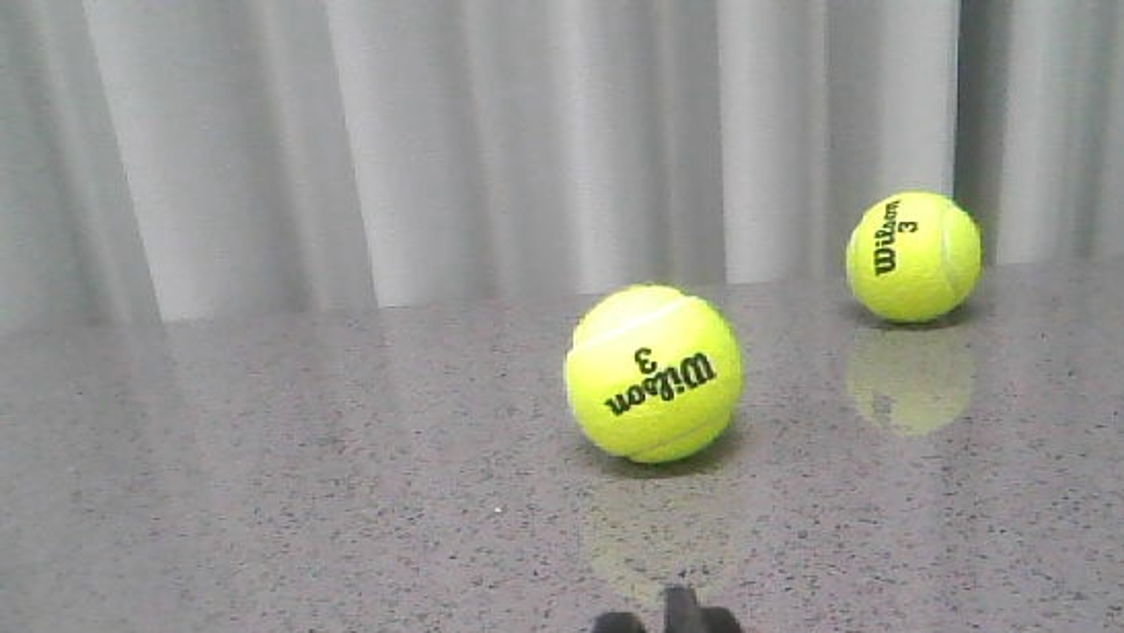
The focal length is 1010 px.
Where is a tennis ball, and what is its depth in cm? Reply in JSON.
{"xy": [650, 370], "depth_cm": 35.5}
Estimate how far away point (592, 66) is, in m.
0.593
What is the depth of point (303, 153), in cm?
63.0
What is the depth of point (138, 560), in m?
0.350
